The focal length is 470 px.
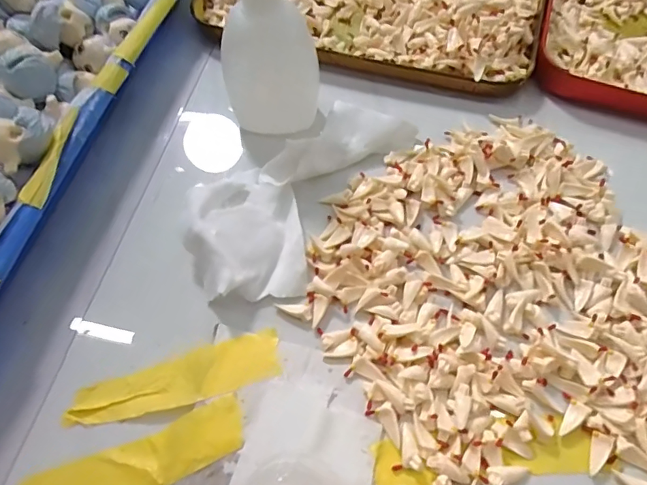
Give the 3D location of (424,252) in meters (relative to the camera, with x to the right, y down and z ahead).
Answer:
(0.045, 0.005, 0.210)

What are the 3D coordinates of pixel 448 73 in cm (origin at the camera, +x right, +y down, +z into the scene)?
(6.8, -9.2, 25.6)

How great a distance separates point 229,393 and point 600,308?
15.4cm

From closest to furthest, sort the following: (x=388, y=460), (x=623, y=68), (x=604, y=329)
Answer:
(x=388, y=460), (x=604, y=329), (x=623, y=68)

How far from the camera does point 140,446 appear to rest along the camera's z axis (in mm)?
175

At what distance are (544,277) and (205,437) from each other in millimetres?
152

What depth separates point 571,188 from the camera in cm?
22.4

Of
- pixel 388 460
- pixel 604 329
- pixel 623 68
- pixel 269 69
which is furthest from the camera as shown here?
pixel 623 68

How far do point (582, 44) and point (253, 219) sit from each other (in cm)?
21.0

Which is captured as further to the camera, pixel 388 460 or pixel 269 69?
pixel 269 69

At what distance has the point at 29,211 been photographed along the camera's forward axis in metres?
0.19

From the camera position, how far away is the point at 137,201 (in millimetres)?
230

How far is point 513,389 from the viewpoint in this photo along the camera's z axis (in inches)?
7.19

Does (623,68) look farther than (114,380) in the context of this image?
Yes

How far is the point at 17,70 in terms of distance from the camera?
216 millimetres

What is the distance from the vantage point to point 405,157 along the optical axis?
0.24 meters

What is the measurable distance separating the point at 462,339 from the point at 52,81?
0.23m

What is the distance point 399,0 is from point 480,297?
0.19 metres

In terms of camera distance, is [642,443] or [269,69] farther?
[269,69]

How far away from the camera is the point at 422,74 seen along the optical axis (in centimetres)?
25.8

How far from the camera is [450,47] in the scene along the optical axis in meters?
0.25

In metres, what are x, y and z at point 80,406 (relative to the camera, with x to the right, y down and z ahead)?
(-0.094, 0.064, 0.183)

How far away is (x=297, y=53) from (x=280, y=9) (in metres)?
0.02
